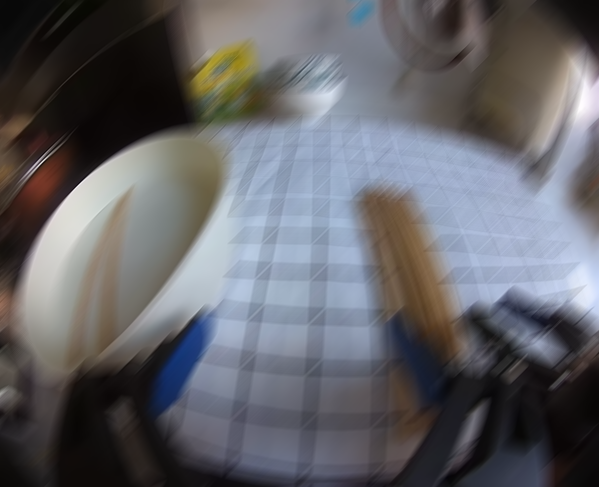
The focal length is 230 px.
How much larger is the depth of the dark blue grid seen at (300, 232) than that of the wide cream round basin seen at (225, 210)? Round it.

3 inches

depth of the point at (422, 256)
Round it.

7 inches

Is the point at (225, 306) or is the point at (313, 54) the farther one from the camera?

The point at (313, 54)

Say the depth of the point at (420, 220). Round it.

8 inches

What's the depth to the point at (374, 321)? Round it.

6 inches

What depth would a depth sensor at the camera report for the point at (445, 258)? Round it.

7 inches

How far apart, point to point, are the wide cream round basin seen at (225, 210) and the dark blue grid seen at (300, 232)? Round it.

4 inches

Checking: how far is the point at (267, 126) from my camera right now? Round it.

13 inches

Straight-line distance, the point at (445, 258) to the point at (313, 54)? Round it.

18 inches

